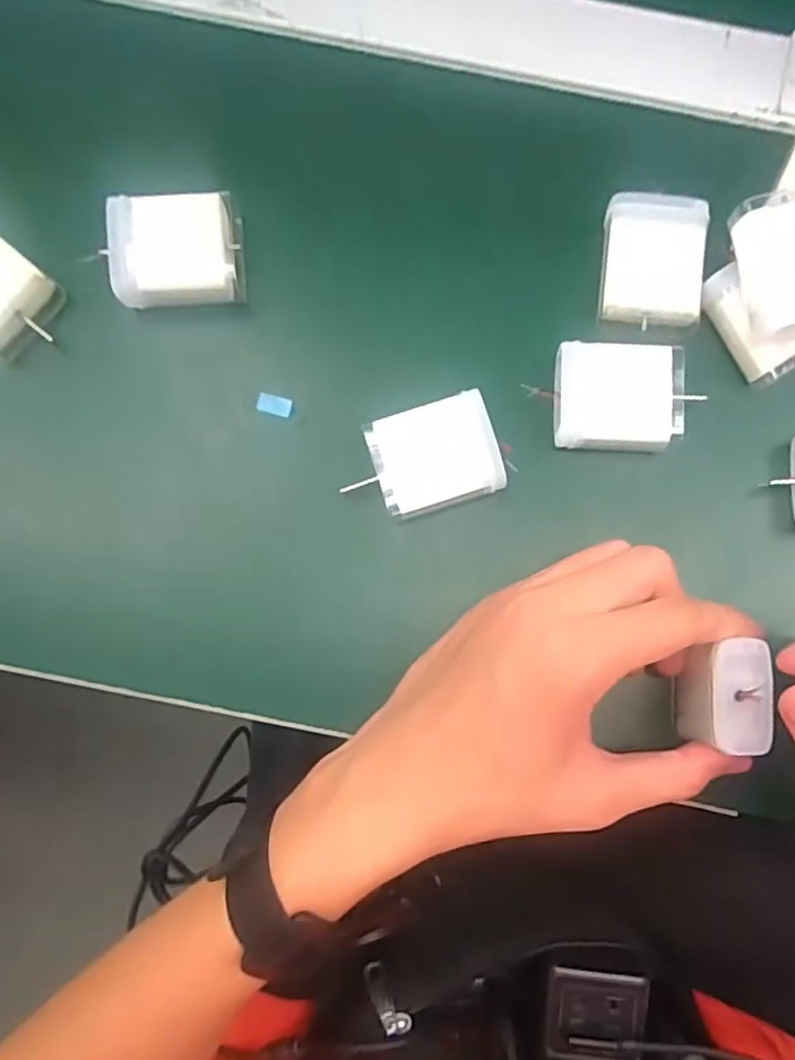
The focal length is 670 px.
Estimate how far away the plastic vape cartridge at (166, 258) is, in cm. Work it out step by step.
Opposite edges: (104, 251), (242, 251)
Physical size ≈ 5.8 cm
Apparent size = 242 - 104 = 138 px
Distance from the camera = focal length * physical size / apparent size = 670 * 5.8 / 138 = 28.2 cm
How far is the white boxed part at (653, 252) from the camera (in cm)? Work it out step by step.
Opposite edges: (653, 193), (653, 326)
Physical size ≈ 5.6 cm
Apparent size = 326 - 193 = 133 px
Distance from the camera = focal length * physical size / apparent size = 670 * 5.6 / 133 = 28.2 cm
